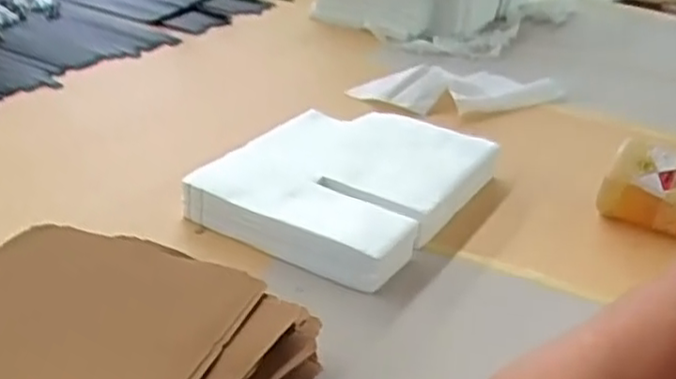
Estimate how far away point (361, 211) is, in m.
0.565
